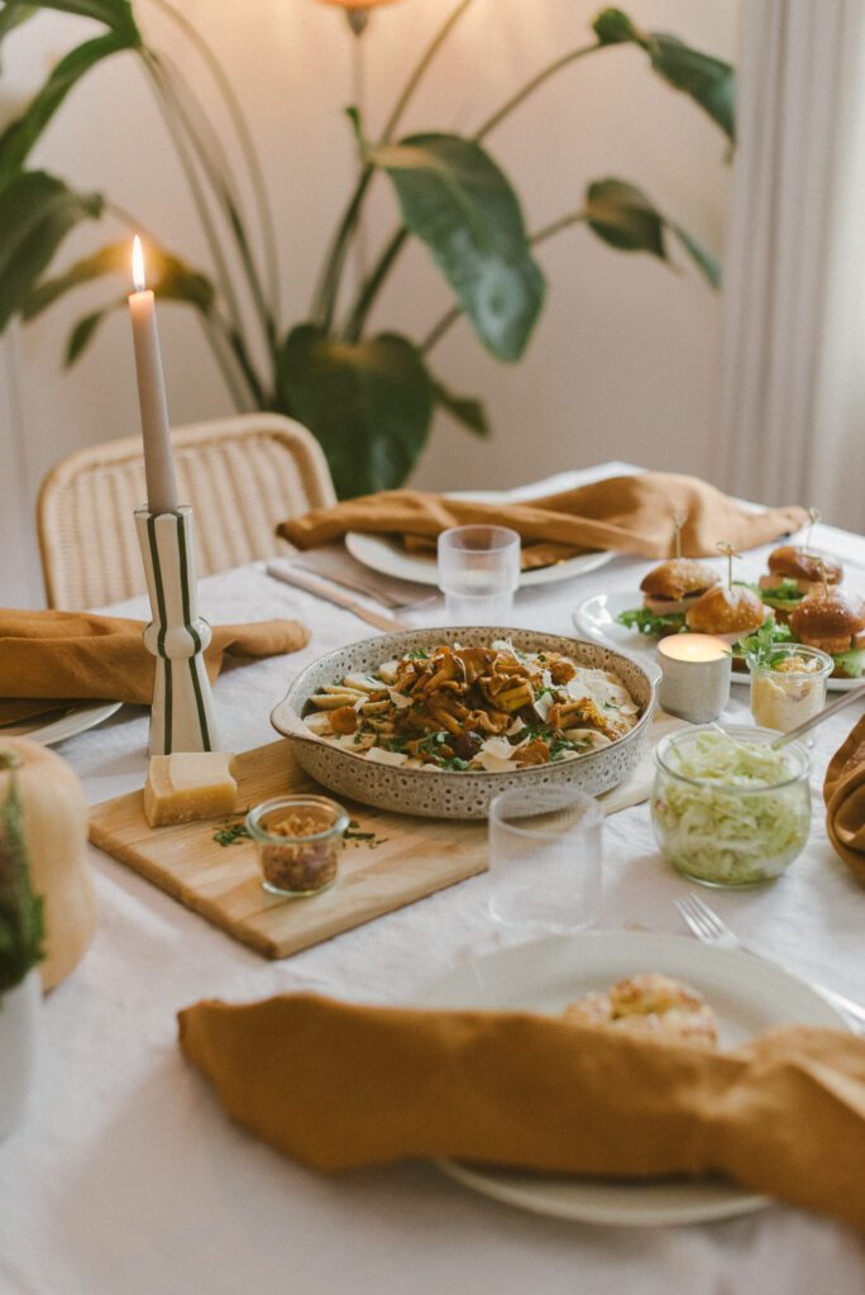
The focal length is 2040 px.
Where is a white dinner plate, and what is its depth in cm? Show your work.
Position in the image: (601, 966)
Opposite edges: (527, 1207), (698, 942)
Apparent size = sqrt((698 - 527)^2 + (1207 - 942)^2) = 315 px
True size: about 19.1 cm
Distance = focal length * true size / apparent size = 2040 * 19.1 / 315 = 123.7 cm
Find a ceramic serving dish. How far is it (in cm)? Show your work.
Position in the image: (454, 784)
Opposite edges: (278, 732), (649, 724)
Apparent size = sqrt((649 - 278)^2 + (732 - 724)^2) = 371 px
True size: about 26.5 cm
Distance = focal length * true size / apparent size = 2040 * 26.5 / 371 = 145.7 cm
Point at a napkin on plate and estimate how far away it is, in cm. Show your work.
Position in the image: (564, 520)
Opposite edges: (281, 524), (806, 516)
Apparent size = sqrt((806 - 281)^2 + (524 - 516)^2) = 525 px
True size: about 52.2 cm
Distance = focal length * true size / apparent size = 2040 * 52.2 / 525 = 202.8 cm
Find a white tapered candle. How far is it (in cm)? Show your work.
Position in the image: (151, 390)
Opposite edges: (135, 237), (163, 511)
Apparent size = sqrt((163 - 135)^2 + (511 - 237)^2) = 275 px
True size: about 20.1 cm
Distance = focal length * true size / apparent size = 2040 * 20.1 / 275 = 149.1 cm
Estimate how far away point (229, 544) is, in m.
2.392
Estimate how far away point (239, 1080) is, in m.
1.175
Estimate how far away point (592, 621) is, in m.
1.824
